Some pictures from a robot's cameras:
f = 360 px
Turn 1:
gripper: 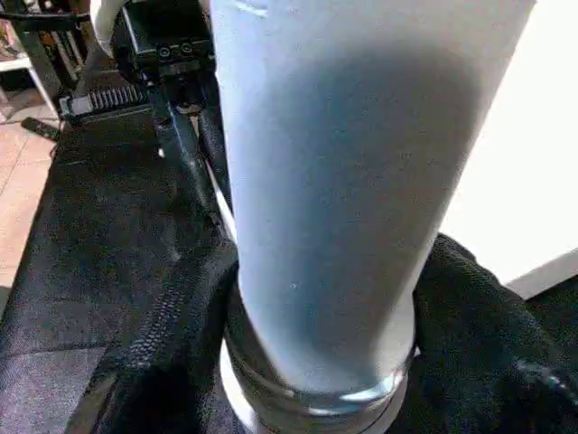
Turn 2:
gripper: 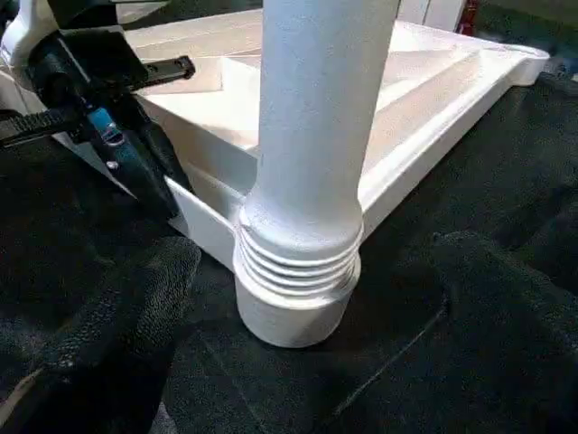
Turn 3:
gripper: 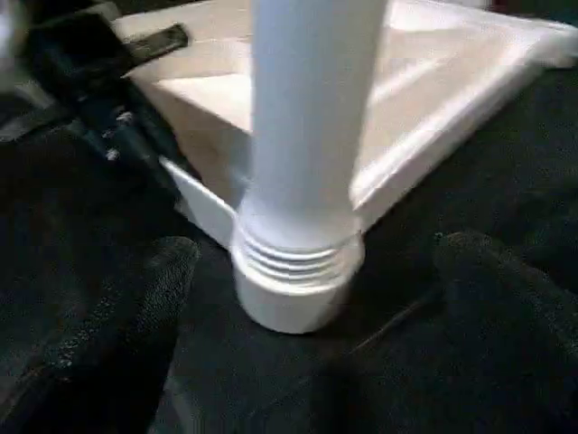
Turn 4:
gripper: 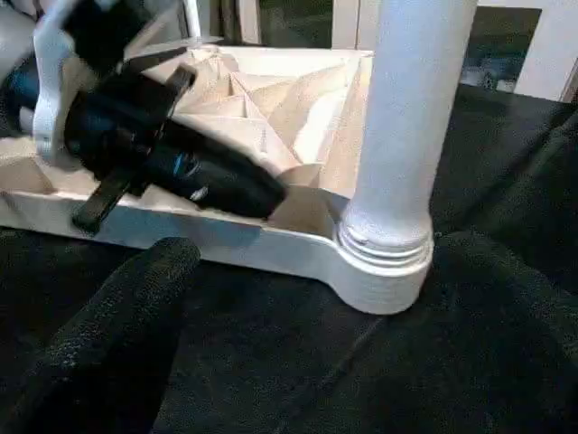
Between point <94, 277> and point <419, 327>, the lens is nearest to point <419, 327>.
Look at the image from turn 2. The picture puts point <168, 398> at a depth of 17.0 centimetres.
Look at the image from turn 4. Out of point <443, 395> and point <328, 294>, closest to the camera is point <443, 395>.
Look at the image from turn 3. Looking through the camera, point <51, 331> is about 19.0 centimetres away.
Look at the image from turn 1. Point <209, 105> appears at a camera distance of 19.7 centimetres.
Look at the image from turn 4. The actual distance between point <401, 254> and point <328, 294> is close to 6.4 centimetres.
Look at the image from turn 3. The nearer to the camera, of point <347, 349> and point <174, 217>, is point <347, 349>.
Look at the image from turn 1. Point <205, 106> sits 19.7 centimetres from the camera.
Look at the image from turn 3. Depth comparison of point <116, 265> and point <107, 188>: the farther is point <107, 188>.
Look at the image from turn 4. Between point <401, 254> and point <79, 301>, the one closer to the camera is point <401, 254>.
